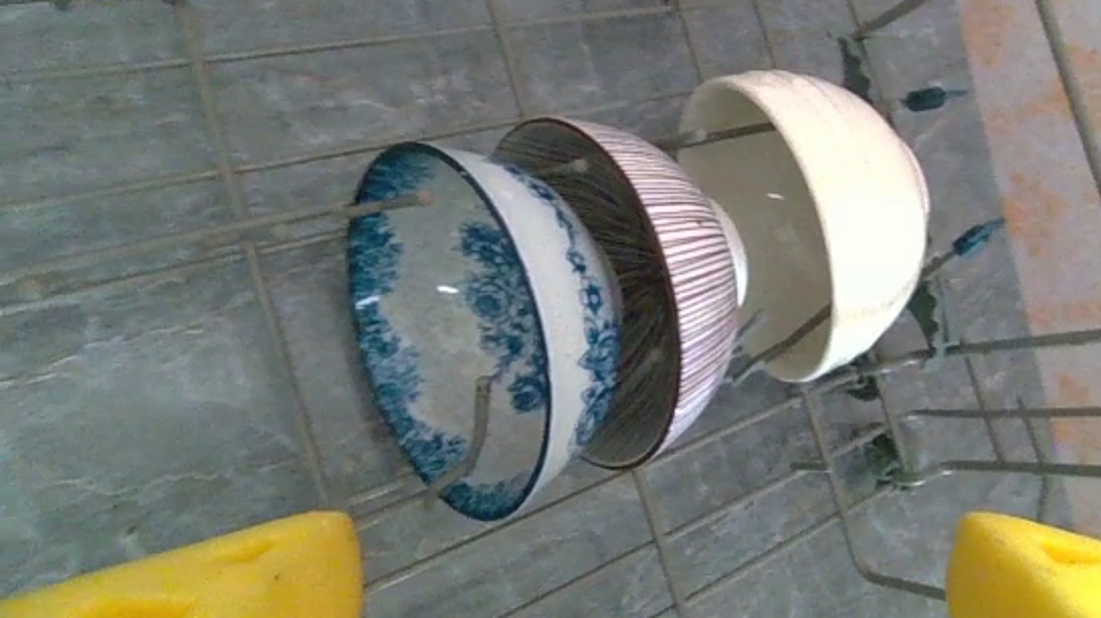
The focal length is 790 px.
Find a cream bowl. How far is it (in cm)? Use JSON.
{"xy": [829, 209], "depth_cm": 24.1}
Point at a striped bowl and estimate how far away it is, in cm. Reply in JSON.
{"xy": [655, 281], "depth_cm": 22.1}
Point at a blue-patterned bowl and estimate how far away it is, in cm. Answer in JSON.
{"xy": [475, 332], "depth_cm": 29.1}
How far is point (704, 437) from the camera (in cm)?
33.7
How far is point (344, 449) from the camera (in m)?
0.290
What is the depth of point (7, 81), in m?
0.264
